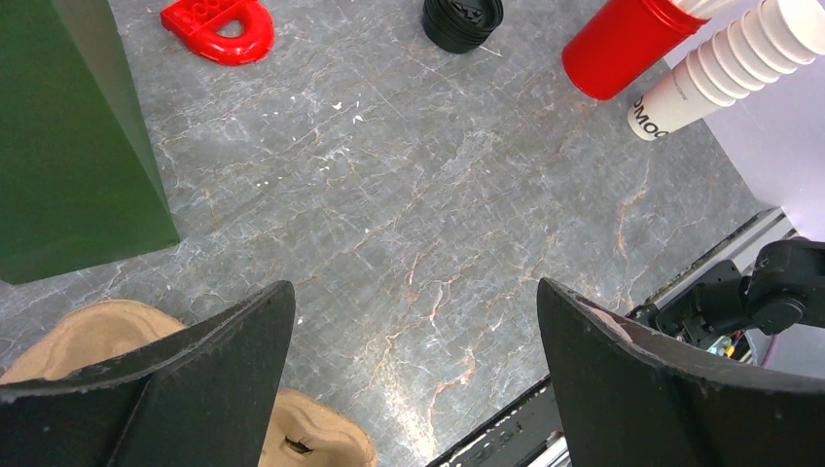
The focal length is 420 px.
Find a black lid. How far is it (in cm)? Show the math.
Location: (459, 21)
Edge pixels: (423, 26), (496, 26)
Span in pixels = 496 - 423 = 73 px
Actual span ≈ 8.9 cm
Distance = focal length · actual span / span in pixels = 420 · 8.9 / 73 = 51.2 cm
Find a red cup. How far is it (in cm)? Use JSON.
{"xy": [634, 31], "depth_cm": 51.6}
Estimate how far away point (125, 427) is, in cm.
6.3
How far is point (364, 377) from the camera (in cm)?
36.8
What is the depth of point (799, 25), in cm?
43.7
